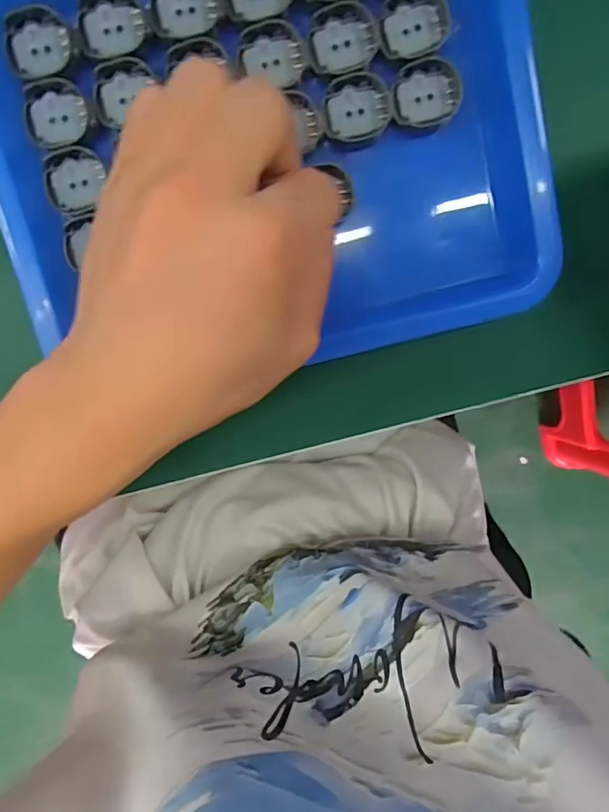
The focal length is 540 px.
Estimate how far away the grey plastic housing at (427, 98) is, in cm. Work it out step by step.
Opposite edges: (427, 57), (427, 128)
Real size ≈ 3.0 cm
Size in the image = 128 − 57 = 71 px
Depth = focal length × real size / size in the image = 540 × 3.0 / 71 = 22.8 cm
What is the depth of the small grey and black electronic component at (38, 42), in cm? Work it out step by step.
Opposite edges: (38, 5), (38, 79)
Real size ≈ 2.9 cm
Size in the image = 79 − 5 = 74 px
Depth = focal length × real size / size in the image = 540 × 2.9 / 74 = 21.2 cm
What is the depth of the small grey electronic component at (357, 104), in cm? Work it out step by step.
Opposite edges: (357, 72), (357, 144)
Real size ≈ 3.0 cm
Size in the image = 144 − 72 = 72 px
Depth = focal length × real size / size in the image = 540 × 3.0 / 72 = 22.5 cm
